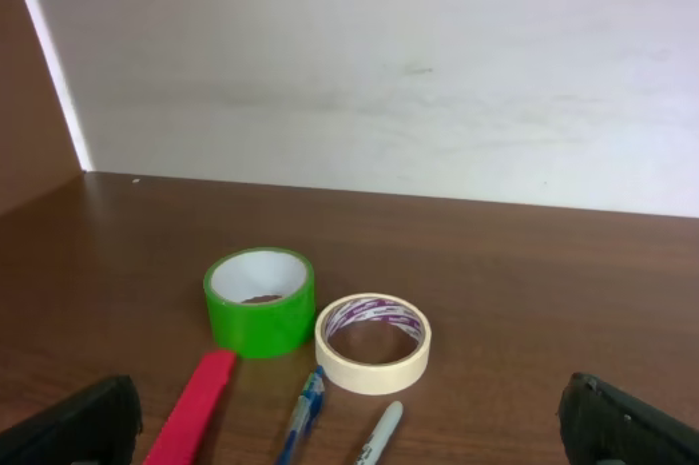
1. How much left-right adjustment before the fingers are lined up with the green tape roll near (261, 326)?
A: 2.7 inches to the left
B: 2.7 inches to the right
A
2. Is the white tape roll near (373, 380) at a distance of less than 20 inches from the tips of the gripper fingers?
A: No
B: Yes
B
3. In the direction the gripper is pointing, how far off is the green tape roll near (261, 326)?
A: 7.6 inches
B: 1.6 inches
C: 16.6 inches
D: 3.5 inches
A
